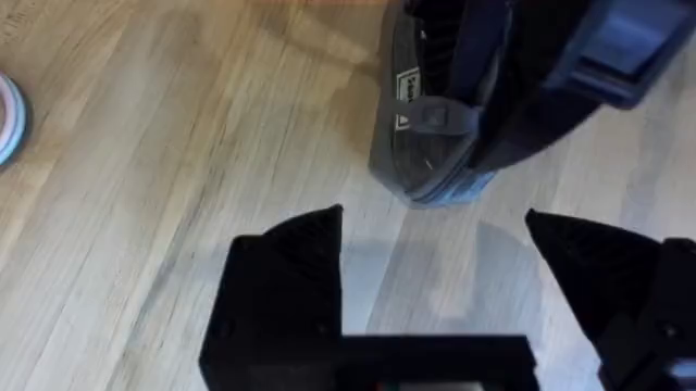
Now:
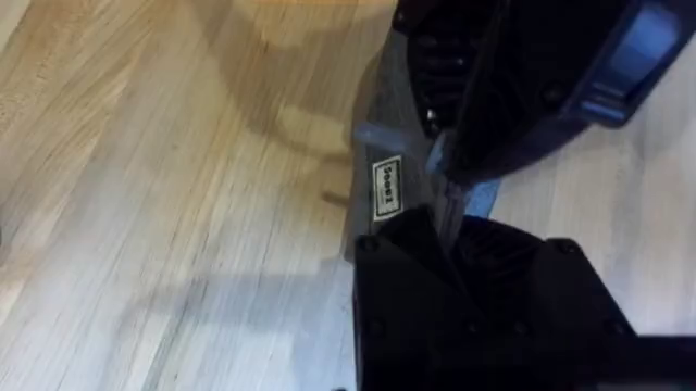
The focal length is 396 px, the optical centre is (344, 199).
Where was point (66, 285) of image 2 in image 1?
[93, 166]
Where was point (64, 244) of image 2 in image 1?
[91, 129]
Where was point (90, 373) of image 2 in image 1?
[115, 247]
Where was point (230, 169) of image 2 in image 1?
[248, 66]
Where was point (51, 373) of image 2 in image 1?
[80, 244]
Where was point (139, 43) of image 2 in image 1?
out of view
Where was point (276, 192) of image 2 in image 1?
[294, 91]
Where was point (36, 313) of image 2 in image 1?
[66, 190]
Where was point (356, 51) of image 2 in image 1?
out of view
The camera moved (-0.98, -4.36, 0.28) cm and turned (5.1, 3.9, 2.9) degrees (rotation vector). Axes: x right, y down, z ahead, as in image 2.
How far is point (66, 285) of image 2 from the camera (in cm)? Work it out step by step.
Same point in image 1: (93, 166)
Lens distortion: small
Without the rotation = (93, 166) rotated by (-5.1, -3.9, -2.9) degrees = (54, 215)
Parallax in y = 215 - 285 = -70 px
Pixels from centre = 215 - 199 = 16 px
Depth = (focal length · move down - pixels from centre · move ahead) / parallax = (396 · (-4.36) - 16 · 0.28) / (-70) = (-1726.56 - 4.48) / (-70) = -1731.04 / (-70) = 24.7 cm
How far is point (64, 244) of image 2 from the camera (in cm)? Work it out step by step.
Same point in image 1: (91, 129)
Lens distortion: small
Without the rotation = (91, 129) rotated by (-5.1, -3.9, -2.9) degrees = (52, 176)
Parallax in y = 176 - 244 = -68 px
Pixels from centre = 176 - 199 = -23 px
Depth = (focal length · move down - pixels from centre · move ahead) / parallax = (396 · (-4.36) - (-23) · 0.28) / (-68) = (-1726.56 - (-6.44)) / (-68) = -1720.12 / (-68) = 25.3 cm
